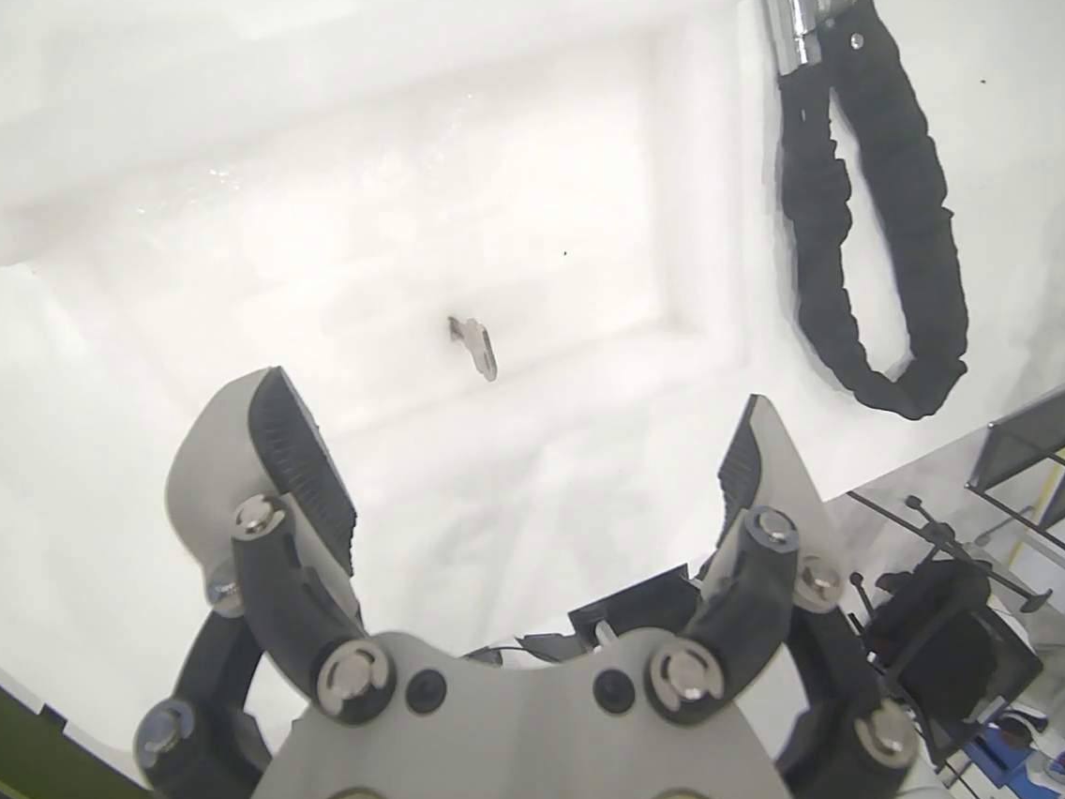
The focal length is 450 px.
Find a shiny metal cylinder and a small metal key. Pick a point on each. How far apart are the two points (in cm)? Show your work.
Shiny metal cylinder: pixel (792, 9), depth ≈ 17.7 cm
Small metal key: pixel (477, 344), depth ≈ 19.4 cm
Gap in the image plane ≈ 19.3 cm
Depth gap = 19.4 - 17.7 = 1.7 cm
Total distance = √(gap in the image plane² + depth gap²) = √(19.3² + 1.7²) = 19.4 cm
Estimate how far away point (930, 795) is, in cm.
34.0
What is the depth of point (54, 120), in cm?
14.0
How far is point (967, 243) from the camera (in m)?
0.280
